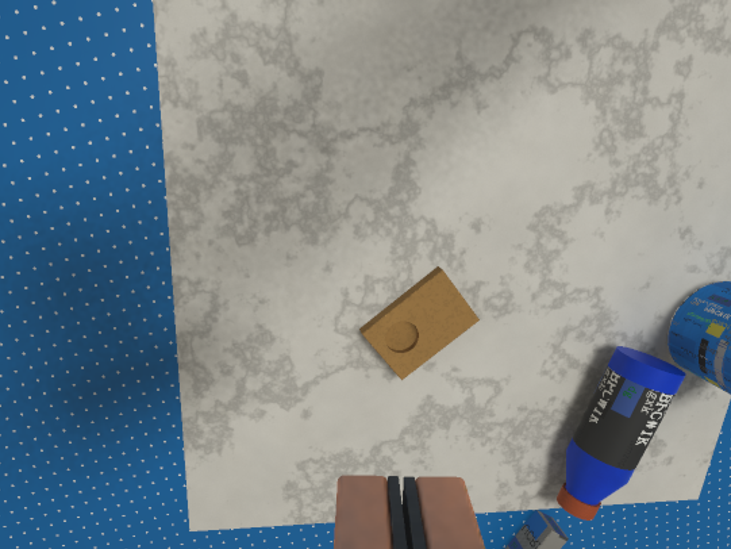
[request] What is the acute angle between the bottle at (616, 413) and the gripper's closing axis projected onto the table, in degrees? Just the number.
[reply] 73
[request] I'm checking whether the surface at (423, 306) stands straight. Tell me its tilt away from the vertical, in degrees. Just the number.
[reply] 90
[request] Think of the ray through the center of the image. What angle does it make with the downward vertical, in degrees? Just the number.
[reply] 18
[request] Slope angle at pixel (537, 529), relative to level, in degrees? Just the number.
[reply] 90
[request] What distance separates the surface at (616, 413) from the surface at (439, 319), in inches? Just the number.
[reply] 6
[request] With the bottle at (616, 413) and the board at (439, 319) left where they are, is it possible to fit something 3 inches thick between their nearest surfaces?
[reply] Yes.
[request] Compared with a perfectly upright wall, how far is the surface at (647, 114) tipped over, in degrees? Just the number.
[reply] 90
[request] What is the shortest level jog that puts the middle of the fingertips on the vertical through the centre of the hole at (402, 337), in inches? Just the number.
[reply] 3
